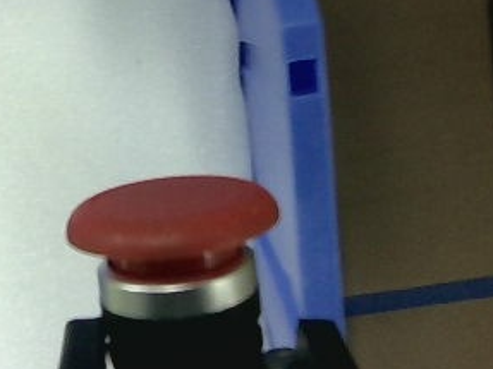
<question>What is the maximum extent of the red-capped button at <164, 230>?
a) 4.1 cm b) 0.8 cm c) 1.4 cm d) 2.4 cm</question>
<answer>a) 4.1 cm</answer>
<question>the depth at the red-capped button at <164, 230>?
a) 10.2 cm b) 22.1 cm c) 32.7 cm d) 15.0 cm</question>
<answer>d) 15.0 cm</answer>
